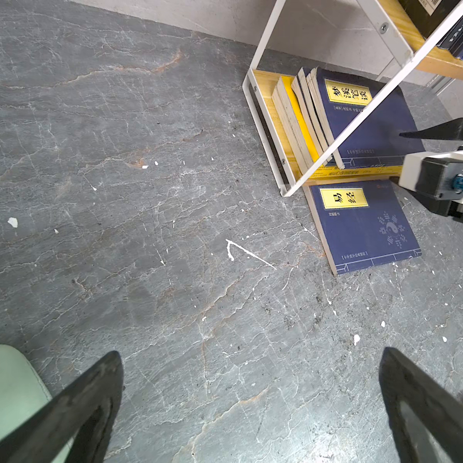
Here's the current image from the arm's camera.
**If this photo were flipped horizontally, which side would the blue book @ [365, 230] be on, left or right?**
left

**For someone facing the lens head-on, which arm, right or left, could reach the blue book without crossing their body?**
left

